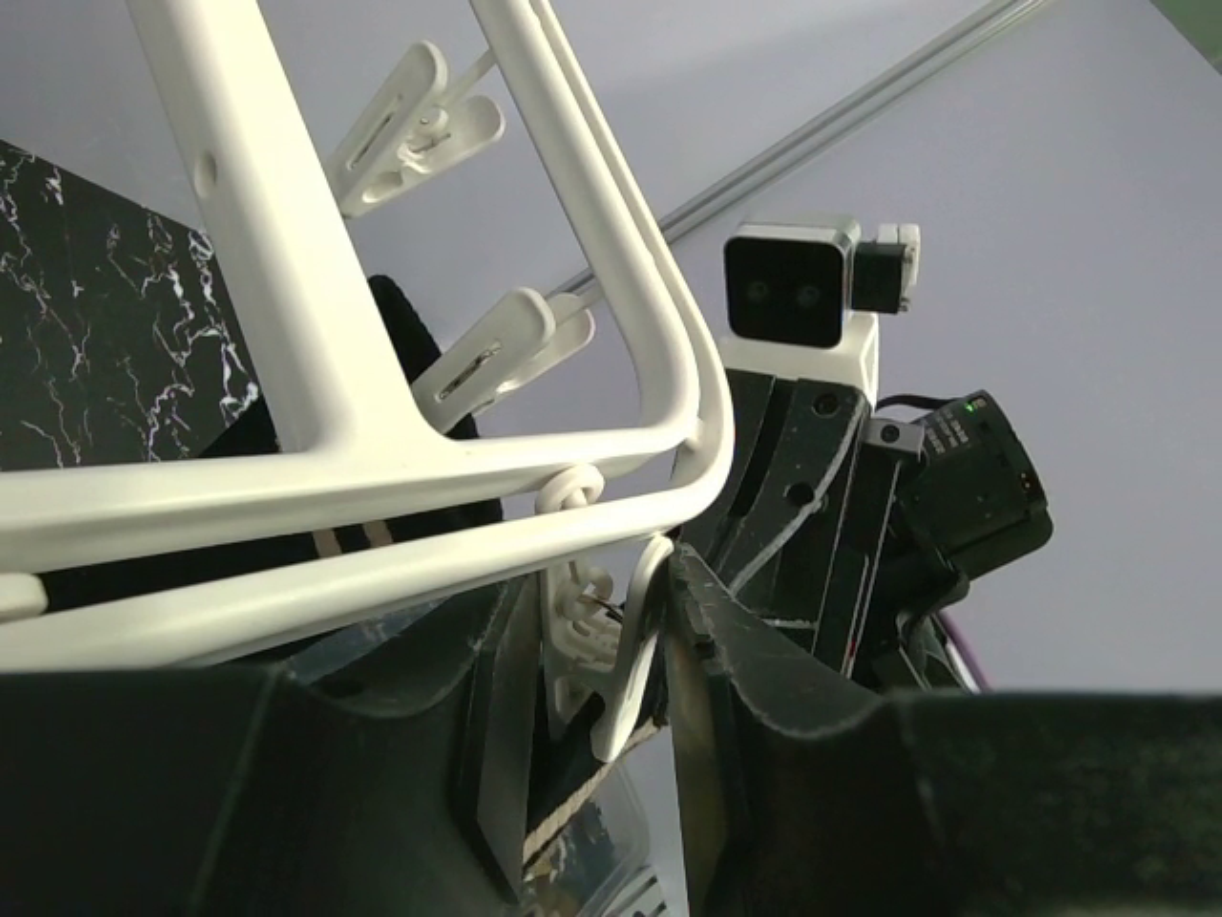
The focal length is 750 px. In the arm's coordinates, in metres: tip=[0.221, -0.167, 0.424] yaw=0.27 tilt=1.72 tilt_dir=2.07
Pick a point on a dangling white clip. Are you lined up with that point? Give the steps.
Dangling white clip: at (629, 660)
Going straight down, the gripper lands at: (604, 562)
Offset right in the picture ≈ 0.008 m
Offset up in the picture ≈ -0.021 m
Picture right, in the arm's axes = (cos(yaw), sin(yaw)) = (cos(0.27), sin(0.27)) = (0.964, 0.267)
Picture up, in the arm's axes = (-sin(yaw), cos(yaw)) = (-0.267, 0.964)
Move = offset right × picture right + offset up × picture up = 0.008 × (0.964, 0.267) + (-0.021) × (-0.267, 0.964) = (0.013, -0.018) m
Goal = tip + move = (0.221, -0.167) + (0.013, -0.018) = (0.234, -0.185) m
Distance to move = √(0.013² + (-0.018)²) = 0.022 m
Lined up (within 0.02 m)? 0.022 ≥ 0.02, so no
